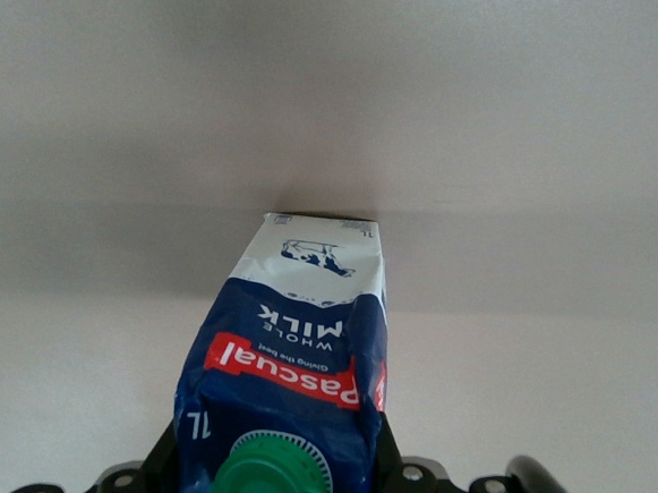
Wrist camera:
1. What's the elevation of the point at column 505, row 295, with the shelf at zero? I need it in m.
It's 0.000m up.
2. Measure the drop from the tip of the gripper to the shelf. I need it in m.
The drop is 0.153m.
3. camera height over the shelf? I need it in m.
The camera is at 0.255m.
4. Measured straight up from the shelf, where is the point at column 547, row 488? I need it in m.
It's 0.196m up.
